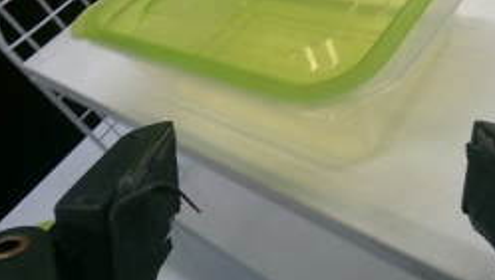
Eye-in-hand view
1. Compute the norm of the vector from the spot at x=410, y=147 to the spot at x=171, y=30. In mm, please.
119 millimetres
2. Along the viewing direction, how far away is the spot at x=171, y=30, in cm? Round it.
20 centimetres
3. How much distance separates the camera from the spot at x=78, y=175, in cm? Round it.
55 centimetres
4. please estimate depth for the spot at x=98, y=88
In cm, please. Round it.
25 centimetres
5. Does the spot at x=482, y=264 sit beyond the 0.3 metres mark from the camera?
No
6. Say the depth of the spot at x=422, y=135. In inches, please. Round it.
6 inches
